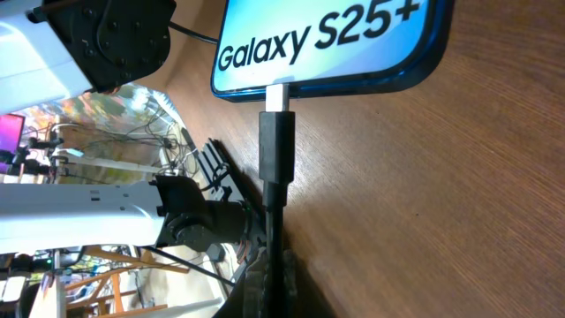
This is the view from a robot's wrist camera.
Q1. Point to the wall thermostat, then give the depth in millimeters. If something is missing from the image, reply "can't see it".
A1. can't see it

